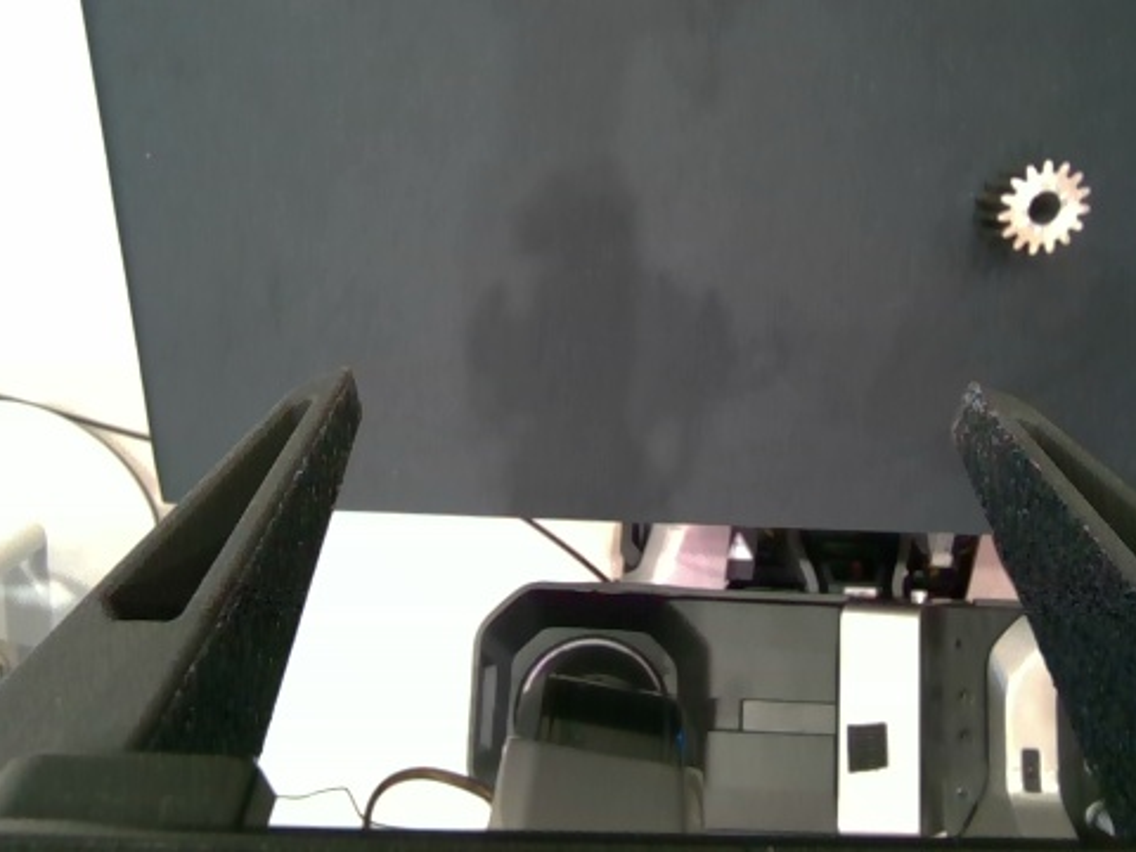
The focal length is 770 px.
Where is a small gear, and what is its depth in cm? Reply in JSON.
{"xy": [1044, 199], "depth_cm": 36.0}
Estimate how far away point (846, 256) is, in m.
0.387
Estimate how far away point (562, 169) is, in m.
0.375
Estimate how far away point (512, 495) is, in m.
0.430
